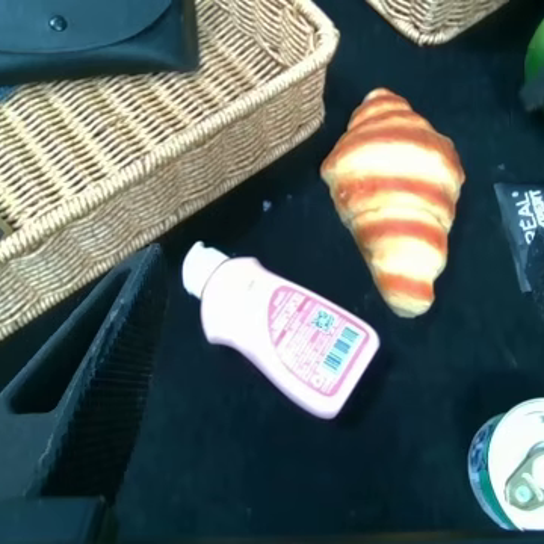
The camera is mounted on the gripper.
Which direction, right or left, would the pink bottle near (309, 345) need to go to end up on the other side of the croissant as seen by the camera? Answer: right
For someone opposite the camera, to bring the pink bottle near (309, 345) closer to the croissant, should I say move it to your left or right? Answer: left
